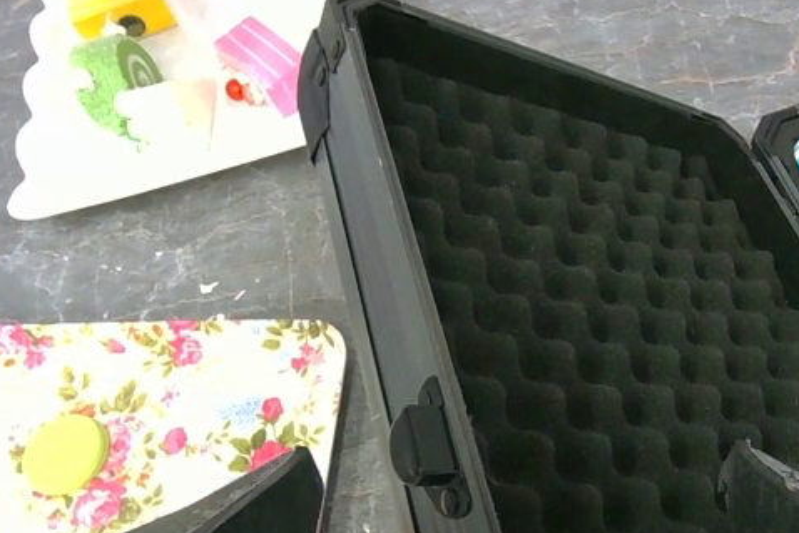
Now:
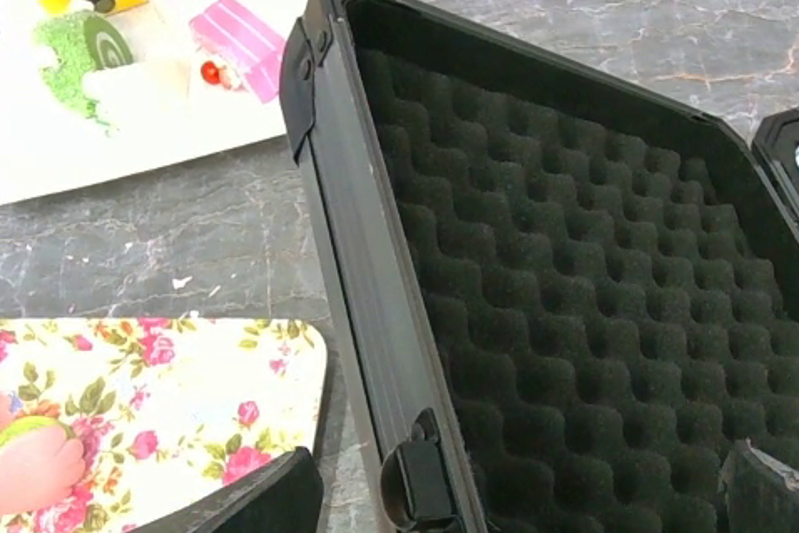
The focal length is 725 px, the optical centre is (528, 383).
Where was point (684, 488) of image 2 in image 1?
[683, 463]
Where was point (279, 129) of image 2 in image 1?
[300, 140]
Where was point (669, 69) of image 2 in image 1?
[673, 73]
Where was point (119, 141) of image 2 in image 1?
[149, 155]
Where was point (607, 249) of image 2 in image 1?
[609, 241]
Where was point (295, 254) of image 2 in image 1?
[315, 259]
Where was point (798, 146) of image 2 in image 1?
[796, 142]
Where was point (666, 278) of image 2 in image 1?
[667, 268]
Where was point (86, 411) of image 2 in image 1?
[119, 410]
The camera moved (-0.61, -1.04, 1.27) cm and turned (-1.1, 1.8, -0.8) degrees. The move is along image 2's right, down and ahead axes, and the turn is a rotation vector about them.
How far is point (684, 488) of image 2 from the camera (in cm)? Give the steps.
Match in image 1: (683, 463)
Lens distortion: small
Corrected for the turn = (683, 463) rotated by (1.1, -1.8, 0.8) degrees = (658, 450)
Disparity in y = 450 - 488 = -38 px
Pixels from centre = 450 - 383 = 67 px
Depth = (focal length · move down - pixels from centre · move ahead) / disparity = (725 · (-1.04) - 67 · 1.27) / (-38) = (-754 - 85.09) / (-38) = -839.09 / (-38) = 22.1 cm
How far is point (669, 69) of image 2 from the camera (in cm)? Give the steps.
Match in image 1: (673, 73)
Lens distortion: small
Corrected for the turn = (673, 73) rotated by (1.1, -1.8, 0.8) degrees = (655, 60)
Disparity in x = 655 - 669 = -14 px
Pixels from centre = 655 - 528 = 127 px
Depth = (focal length · move right - pixels from centre · move ahead) / disparity = (725 · (-0.61) - 127 · 1.27) / (-14) = (-442.25 - 161.29) / (-14) = -603.54 / (-14) = 43.1 cm
